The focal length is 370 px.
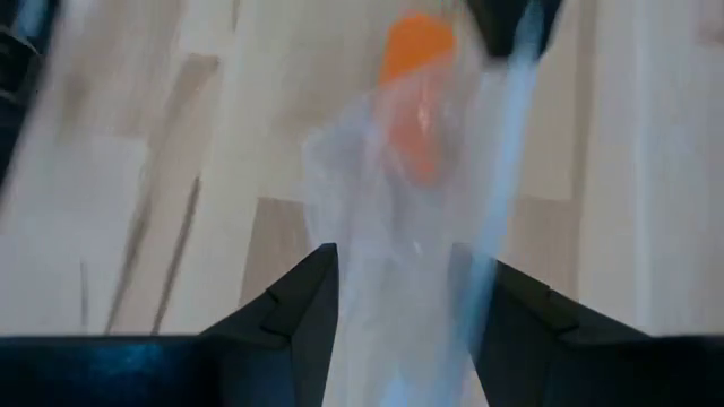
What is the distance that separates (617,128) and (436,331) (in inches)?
7.69

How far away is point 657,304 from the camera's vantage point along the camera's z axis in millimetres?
240

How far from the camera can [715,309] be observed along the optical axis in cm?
23.8

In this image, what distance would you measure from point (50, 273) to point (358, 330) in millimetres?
214

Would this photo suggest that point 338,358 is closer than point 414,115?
Yes

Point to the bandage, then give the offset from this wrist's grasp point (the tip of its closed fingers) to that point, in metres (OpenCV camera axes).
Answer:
[417,57], offset (0.033, -0.128, 0.167)

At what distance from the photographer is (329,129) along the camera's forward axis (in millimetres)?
267

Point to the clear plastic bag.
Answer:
[408, 215]

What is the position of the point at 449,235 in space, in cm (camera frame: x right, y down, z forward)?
(6.2, 2.4, 25.6)

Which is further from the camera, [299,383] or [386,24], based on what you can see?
[386,24]

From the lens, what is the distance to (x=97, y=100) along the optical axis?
27.3cm

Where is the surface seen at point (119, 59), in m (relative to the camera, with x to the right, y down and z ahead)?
(-0.186, -0.110, 0.280)

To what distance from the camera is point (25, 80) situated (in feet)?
0.866

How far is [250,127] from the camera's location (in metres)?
0.268

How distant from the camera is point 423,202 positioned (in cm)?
26.0

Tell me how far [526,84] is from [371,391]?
242mm

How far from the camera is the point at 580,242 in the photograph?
24.8 centimetres

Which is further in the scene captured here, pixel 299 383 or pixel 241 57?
pixel 241 57

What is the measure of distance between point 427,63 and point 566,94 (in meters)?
0.105
